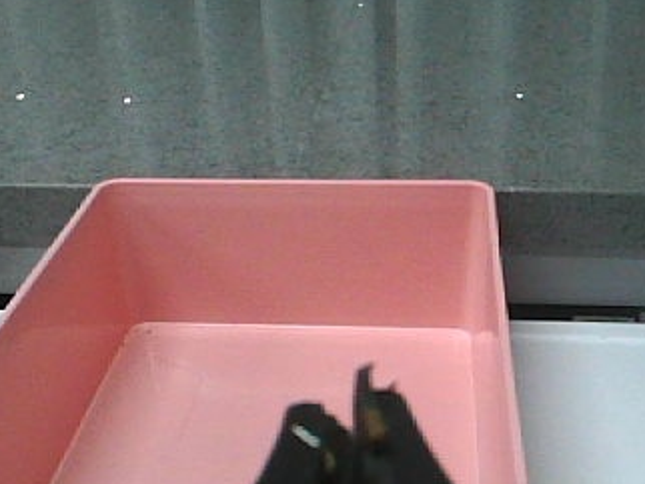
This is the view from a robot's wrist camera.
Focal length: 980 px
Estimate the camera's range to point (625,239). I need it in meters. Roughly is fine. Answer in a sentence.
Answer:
The distance between the lens and point (625,239) is 0.60 meters.
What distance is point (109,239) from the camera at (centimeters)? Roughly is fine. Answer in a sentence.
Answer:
The z-distance from the camera to point (109,239) is 60 centimeters.
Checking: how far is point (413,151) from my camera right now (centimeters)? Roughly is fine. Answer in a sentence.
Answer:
Point (413,151) sits 65 centimeters from the camera.
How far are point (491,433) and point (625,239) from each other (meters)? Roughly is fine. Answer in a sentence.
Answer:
The distance separating point (491,433) and point (625,239) is roughly 0.20 meters.
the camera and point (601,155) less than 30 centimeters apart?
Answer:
No
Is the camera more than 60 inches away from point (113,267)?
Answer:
No
